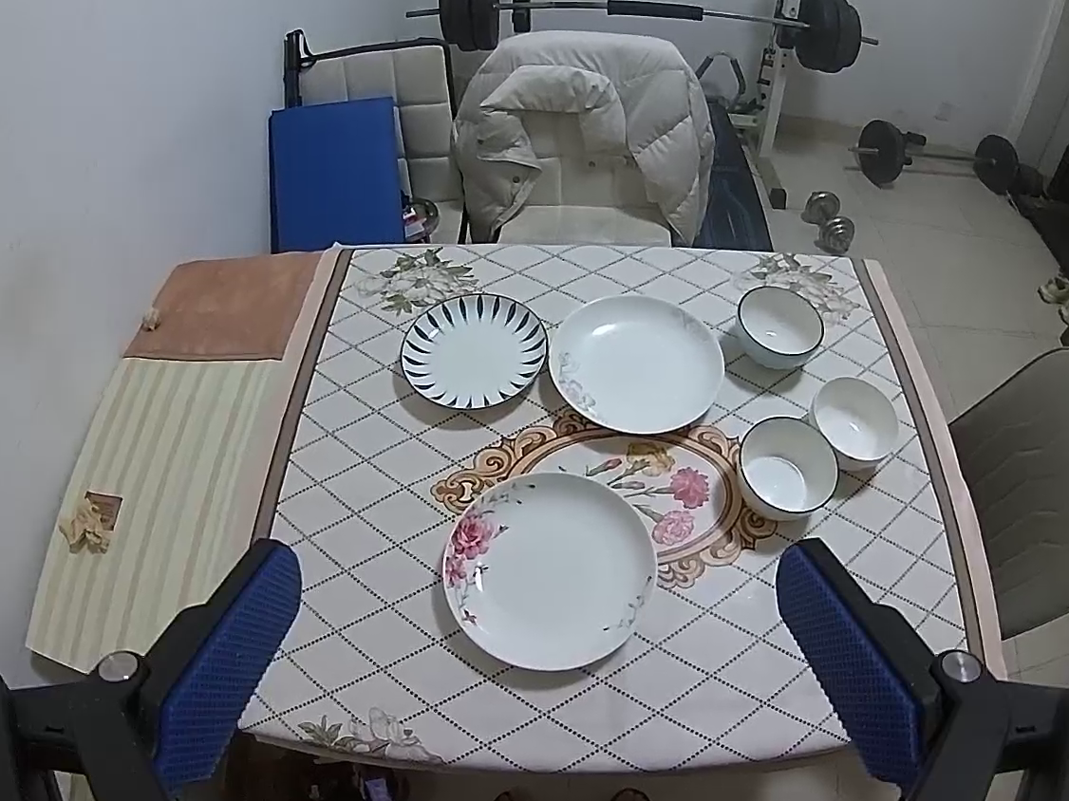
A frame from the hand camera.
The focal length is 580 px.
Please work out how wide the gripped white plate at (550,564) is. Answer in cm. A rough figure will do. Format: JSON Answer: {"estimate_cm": 19}
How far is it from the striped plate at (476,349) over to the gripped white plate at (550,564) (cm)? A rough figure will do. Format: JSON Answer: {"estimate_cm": 27}
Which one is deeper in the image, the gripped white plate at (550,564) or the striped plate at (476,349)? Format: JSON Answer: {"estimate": "striped plate"}
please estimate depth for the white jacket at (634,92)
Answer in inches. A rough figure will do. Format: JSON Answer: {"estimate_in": 42}
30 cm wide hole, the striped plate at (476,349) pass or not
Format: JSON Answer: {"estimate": true}
